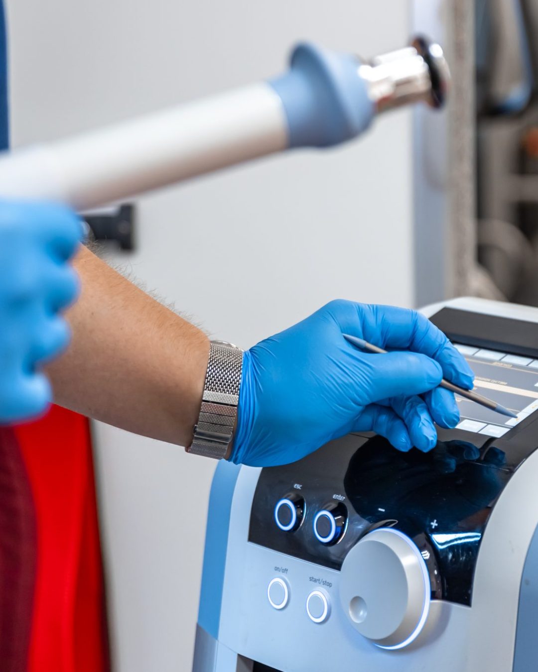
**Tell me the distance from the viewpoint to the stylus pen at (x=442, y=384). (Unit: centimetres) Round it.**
77 cm

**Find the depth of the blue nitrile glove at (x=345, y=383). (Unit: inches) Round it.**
30 in

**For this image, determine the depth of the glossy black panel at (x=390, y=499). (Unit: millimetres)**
736 mm

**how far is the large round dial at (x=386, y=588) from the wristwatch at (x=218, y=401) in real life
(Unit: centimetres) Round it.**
17 cm

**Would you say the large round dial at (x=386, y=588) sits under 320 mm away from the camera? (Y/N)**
N

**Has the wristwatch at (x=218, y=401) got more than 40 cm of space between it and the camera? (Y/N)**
Y

